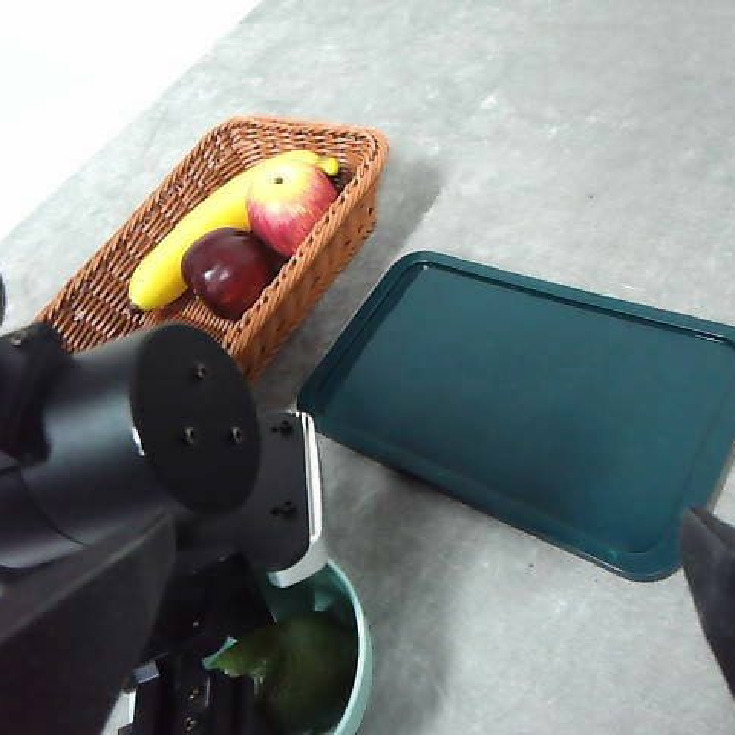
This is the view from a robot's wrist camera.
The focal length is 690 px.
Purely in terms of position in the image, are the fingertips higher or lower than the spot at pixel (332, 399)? Lower
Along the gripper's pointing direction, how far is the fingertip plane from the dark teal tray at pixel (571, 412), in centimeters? 27.0 cm
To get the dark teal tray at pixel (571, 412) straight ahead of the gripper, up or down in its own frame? Down
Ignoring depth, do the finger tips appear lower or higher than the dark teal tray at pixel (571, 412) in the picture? Lower
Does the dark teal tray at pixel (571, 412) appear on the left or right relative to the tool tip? Right
